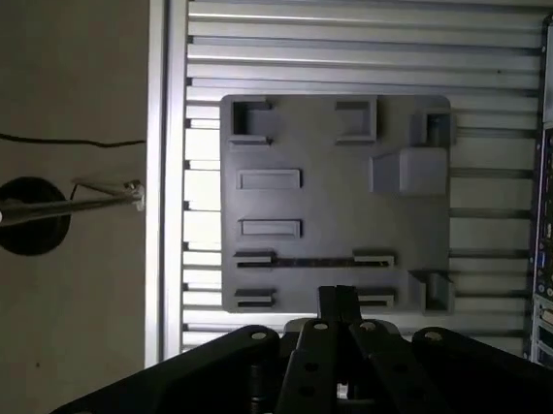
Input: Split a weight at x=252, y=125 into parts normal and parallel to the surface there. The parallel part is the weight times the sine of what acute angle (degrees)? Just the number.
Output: 7
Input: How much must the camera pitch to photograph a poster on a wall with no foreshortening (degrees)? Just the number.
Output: 85
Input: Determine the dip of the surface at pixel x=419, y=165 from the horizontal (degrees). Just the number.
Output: 4
